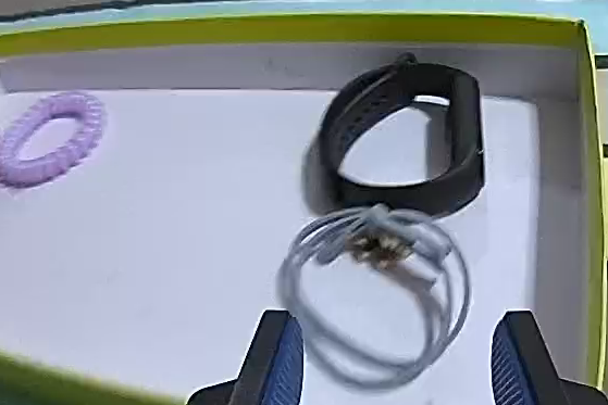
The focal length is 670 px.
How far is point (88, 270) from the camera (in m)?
0.205
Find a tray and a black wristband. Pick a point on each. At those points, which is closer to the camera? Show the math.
Tray: pixel (115, 286), depth ≈ 19.9 cm
Black wristband: pixel (387, 89), depth ≈ 23.4 cm
Compare the depths: 19.9 < 23.4
Closer: tray
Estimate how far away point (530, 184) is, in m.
0.211
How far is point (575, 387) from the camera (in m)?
0.094
